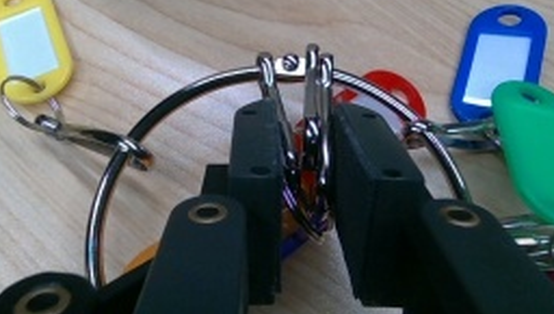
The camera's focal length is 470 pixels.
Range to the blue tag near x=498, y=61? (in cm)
14.0 centimetres

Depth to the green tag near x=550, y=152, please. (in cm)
10.8 centimetres

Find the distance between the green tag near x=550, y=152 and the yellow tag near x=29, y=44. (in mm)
143 millimetres

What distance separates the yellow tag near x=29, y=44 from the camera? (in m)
0.137 metres

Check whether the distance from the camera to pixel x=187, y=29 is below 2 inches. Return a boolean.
false

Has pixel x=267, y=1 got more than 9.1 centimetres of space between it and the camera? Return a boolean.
true

